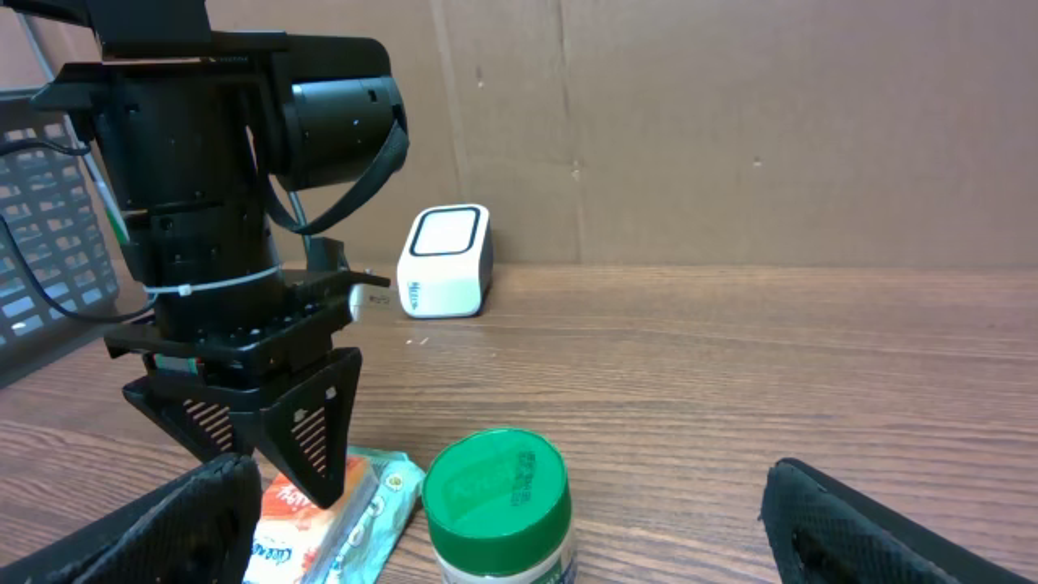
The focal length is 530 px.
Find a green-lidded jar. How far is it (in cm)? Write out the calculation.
Location: (495, 489)
Endpoints: (428, 517), (570, 501)
Size in pixels = sqrt((570 - 428)^2 + (517 - 501)^2) = 143 px
Actual size: about 6.1 cm
Distance from the camera = focal length * actual size / size in pixels = 530 * 6.1 / 143 = 22.6 cm
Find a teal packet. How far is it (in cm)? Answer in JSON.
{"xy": [380, 526], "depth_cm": 29.6}
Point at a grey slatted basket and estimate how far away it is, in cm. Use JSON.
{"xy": [44, 197], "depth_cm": 55.8}
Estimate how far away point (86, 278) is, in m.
0.61
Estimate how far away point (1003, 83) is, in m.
0.45
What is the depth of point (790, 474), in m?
0.09
